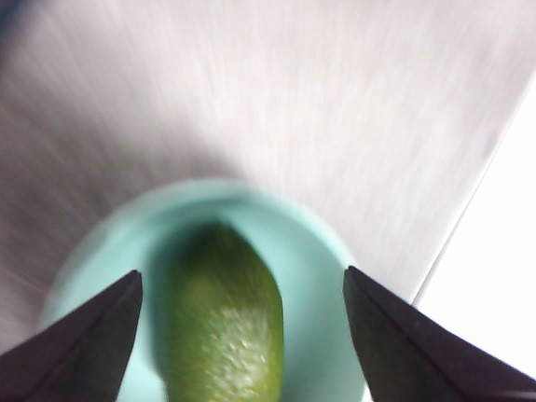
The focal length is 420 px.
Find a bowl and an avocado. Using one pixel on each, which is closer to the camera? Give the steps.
Bowl: at (312, 263), depth ≈ 18.1 cm
Avocado: at (224, 328), depth ≈ 15.8 cm
Depths: 15.8 < 18.1
Answer: avocado
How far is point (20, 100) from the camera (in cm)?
19.8
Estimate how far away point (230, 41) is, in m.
0.225
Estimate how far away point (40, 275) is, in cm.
19.3
